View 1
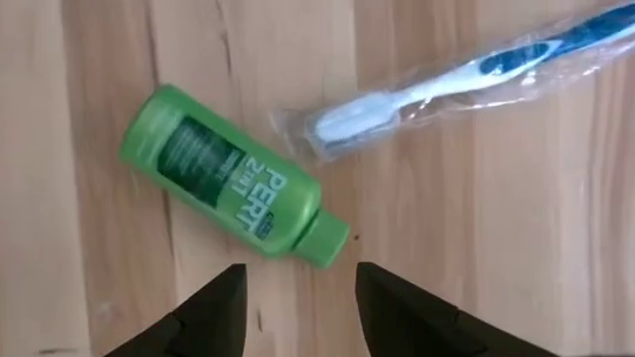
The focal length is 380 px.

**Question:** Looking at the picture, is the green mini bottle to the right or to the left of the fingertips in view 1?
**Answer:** Left

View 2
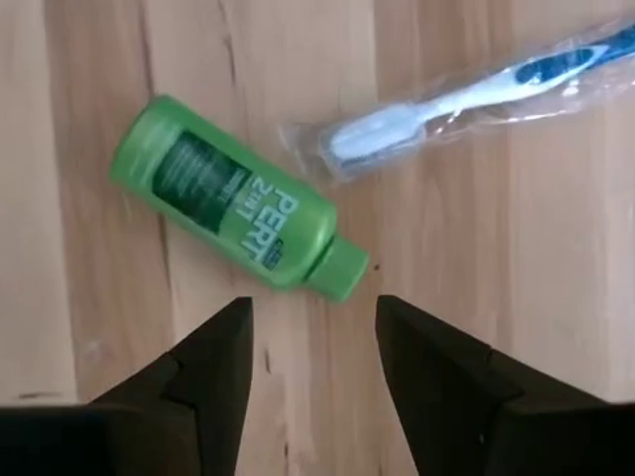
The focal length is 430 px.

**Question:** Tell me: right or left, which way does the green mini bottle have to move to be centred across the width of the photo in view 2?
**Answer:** Right

